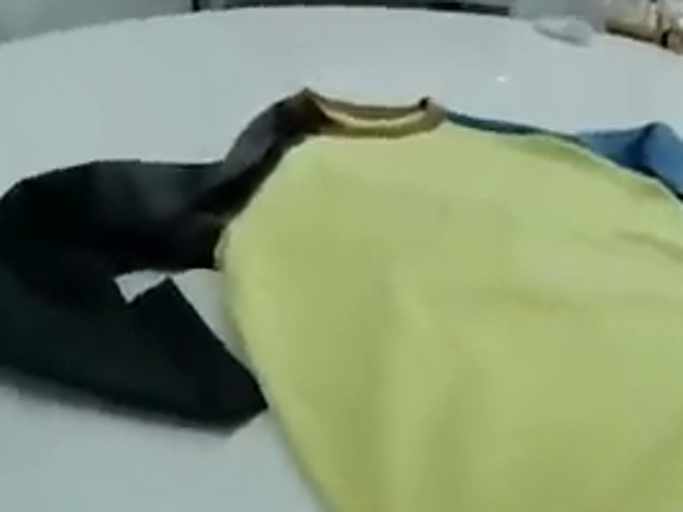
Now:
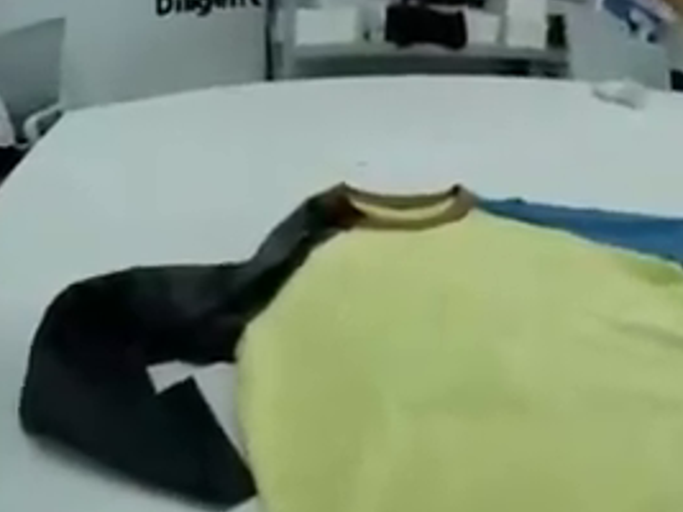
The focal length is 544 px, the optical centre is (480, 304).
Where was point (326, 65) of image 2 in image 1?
[257, 1]
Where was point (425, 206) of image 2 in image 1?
[395, 116]
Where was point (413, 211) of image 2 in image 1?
[383, 120]
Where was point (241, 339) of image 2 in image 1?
[222, 241]
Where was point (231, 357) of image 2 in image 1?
[211, 261]
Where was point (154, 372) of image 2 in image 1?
[123, 282]
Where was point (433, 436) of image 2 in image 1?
[459, 335]
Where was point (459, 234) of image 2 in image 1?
[435, 142]
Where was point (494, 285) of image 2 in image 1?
[485, 190]
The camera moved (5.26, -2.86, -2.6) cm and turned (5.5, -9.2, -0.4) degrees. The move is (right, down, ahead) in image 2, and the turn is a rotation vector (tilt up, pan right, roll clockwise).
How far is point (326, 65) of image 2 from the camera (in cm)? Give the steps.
Same point in image 1: (257, 1)
Lens distortion: too large to triangulate
Depth ≈ 232.3 cm
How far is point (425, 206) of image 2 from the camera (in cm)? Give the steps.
Same point in image 1: (395, 116)
Lens distortion: too large to triangulate
Depth ≈ 50.0 cm
